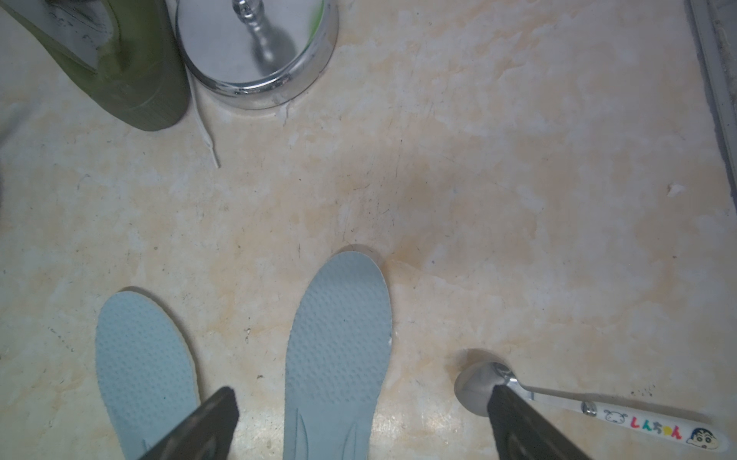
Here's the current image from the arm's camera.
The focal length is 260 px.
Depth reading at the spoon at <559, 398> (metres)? approximately 0.187 m
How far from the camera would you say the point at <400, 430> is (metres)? approximately 0.198 m
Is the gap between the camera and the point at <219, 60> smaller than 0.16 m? no
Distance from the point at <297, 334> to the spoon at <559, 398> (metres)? approximately 0.200 m
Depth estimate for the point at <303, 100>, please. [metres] approximately 0.232 m
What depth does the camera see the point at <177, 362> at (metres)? approximately 0.217 m
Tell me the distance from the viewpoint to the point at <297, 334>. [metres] approximately 0.210 m
